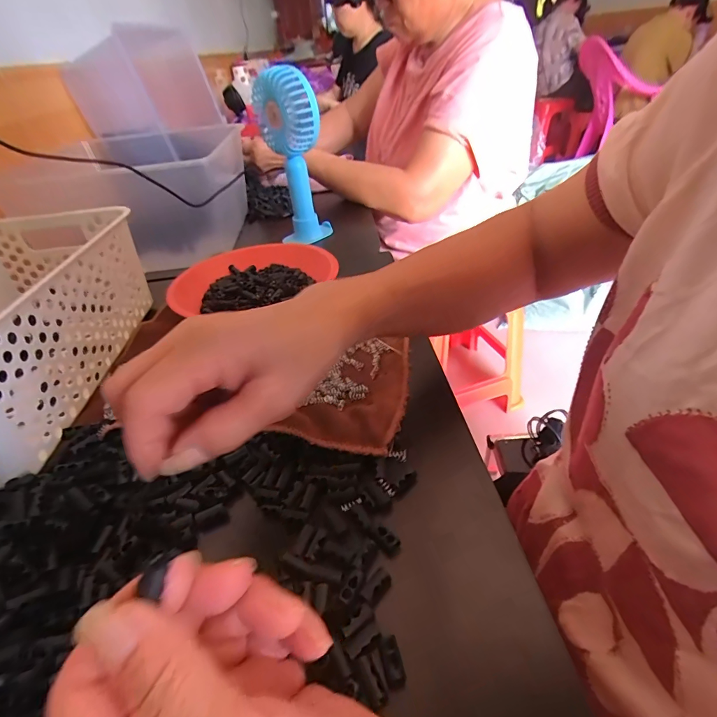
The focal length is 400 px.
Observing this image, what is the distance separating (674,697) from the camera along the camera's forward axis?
19.9cm

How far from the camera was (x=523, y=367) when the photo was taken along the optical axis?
128.0 cm

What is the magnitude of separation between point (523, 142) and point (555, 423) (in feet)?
1.856

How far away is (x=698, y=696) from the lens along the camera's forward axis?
0.185 m

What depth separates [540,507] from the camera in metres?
0.345

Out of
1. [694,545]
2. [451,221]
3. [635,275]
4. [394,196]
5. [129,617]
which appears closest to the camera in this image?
[129,617]

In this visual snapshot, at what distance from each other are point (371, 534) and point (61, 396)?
390mm

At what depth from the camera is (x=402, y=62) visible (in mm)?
885

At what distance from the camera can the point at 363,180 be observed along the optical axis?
0.709 meters

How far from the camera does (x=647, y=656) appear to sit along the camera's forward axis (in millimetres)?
216

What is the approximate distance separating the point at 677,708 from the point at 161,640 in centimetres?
24.9

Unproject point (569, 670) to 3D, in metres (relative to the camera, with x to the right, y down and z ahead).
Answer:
(0.182, 0.269, 0.342)

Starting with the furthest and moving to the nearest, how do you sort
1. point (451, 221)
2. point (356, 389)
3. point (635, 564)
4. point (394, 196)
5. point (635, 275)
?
point (451, 221), point (394, 196), point (356, 389), point (635, 275), point (635, 564)

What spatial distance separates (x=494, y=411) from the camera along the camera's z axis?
4.173ft

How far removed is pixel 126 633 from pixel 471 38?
0.907 metres

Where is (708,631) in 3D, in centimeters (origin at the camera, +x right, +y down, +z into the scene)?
(15.5, 12.0, 17.5)

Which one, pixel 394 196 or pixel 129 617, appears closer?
pixel 129 617

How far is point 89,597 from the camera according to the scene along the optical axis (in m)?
0.228

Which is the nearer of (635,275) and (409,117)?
(635,275)

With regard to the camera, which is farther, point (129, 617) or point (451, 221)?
point (451, 221)

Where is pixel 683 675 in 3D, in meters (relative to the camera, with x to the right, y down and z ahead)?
(0.158, 0.154, 0.193)

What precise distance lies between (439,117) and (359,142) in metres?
0.482

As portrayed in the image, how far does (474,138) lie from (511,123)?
9.8cm
